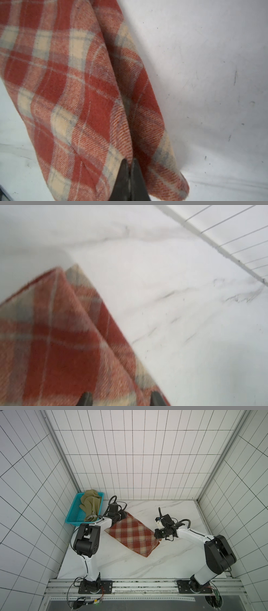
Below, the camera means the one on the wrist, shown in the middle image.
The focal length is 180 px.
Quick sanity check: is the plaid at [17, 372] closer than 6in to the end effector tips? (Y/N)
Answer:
Y.
